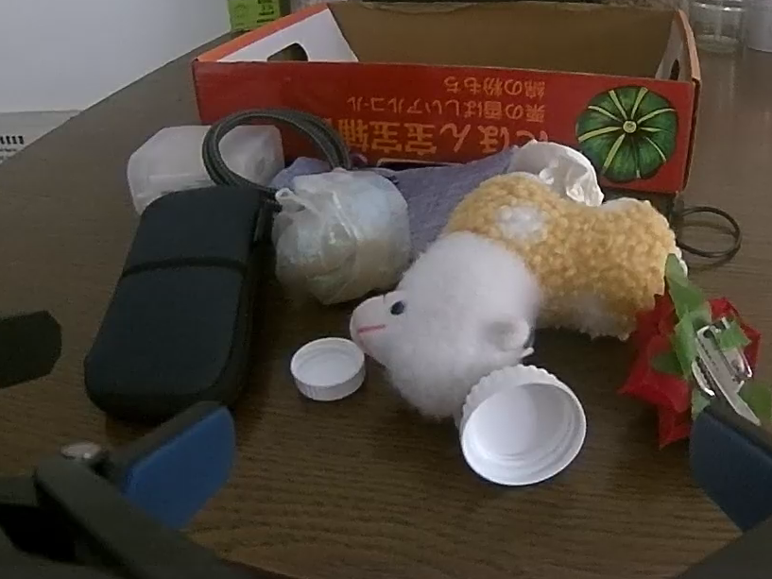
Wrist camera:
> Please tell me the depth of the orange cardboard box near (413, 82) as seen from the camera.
About 42 centimeters
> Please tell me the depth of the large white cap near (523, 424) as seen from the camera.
About 23 centimeters
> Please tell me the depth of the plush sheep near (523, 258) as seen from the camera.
About 27 centimeters
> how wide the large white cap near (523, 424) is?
About 4 centimeters
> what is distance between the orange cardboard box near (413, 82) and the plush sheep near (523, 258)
About 18 centimeters
